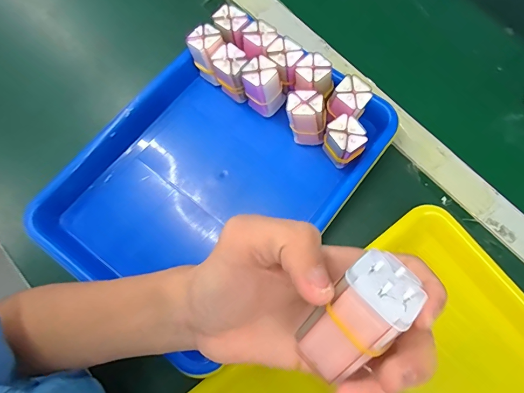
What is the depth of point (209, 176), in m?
0.374
